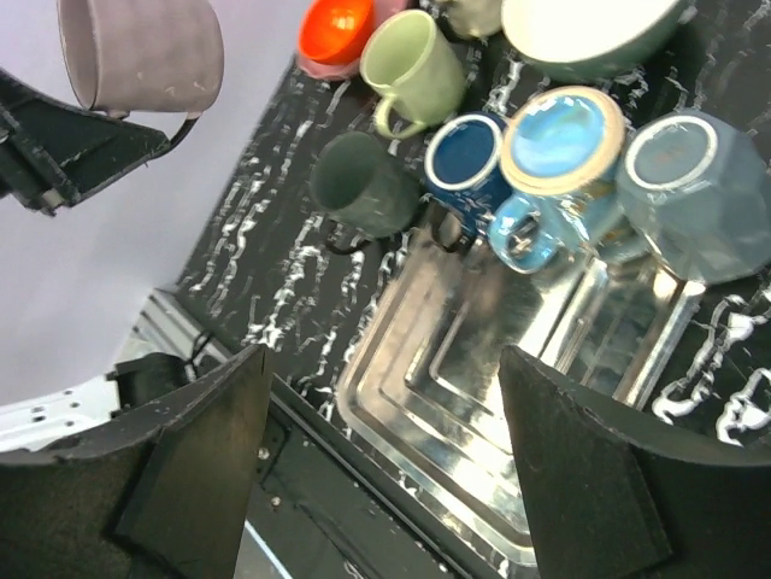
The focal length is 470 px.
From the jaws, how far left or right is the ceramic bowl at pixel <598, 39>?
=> Right: 6.6 inches.
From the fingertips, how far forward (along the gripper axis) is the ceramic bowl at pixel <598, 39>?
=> Roughly 12.3 inches.
